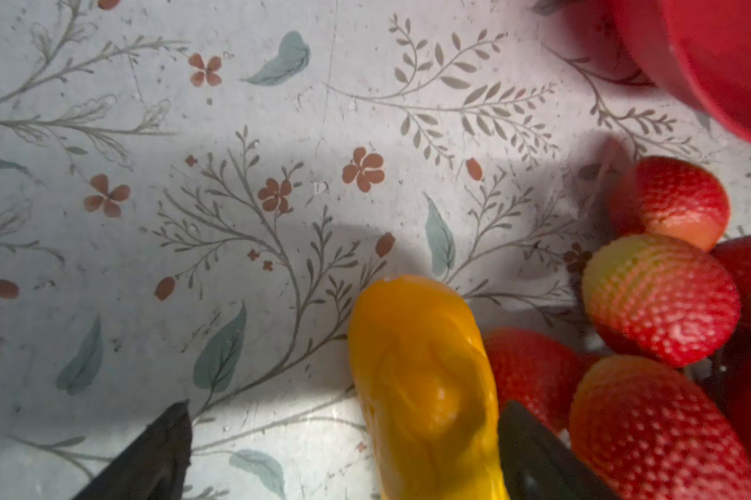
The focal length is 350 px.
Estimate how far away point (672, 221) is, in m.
0.13
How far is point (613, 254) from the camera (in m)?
0.11
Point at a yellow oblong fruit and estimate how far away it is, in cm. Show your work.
Location: (424, 383)
Endpoints: (367, 425), (496, 396)
Span in pixels = √((496 − 367)² + (425 − 396)²) = 132 px
Physical span ≈ 3.8 cm
Distance = focal length × physical span / span in pixels = 350 × 3.8 / 132 = 10.1 cm
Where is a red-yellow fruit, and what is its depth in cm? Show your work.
Location: (660, 296)
Endpoints: (645, 355), (675, 238)
Span in pixels = √((675 − 645)² + (355 − 238)²) = 121 px
Physical span ≈ 3.3 cm
Distance = focal length × physical span / span in pixels = 350 × 3.3 / 121 = 9.5 cm
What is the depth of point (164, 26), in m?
0.13
